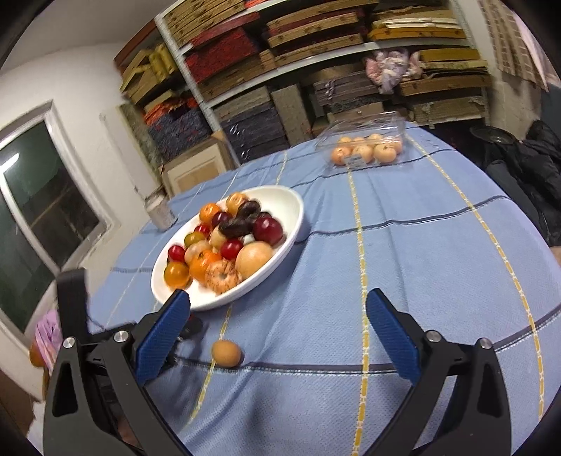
What's the distance to the point at (193, 97) from the camera position (millimeters)? Return JSON.
Answer:
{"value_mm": 1377}
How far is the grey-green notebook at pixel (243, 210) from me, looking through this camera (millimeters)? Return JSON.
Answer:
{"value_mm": null}
At which pixel can you see a tan fruit, and how far away, in millimeters? Return JSON.
Answer:
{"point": [226, 353], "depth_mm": 170}
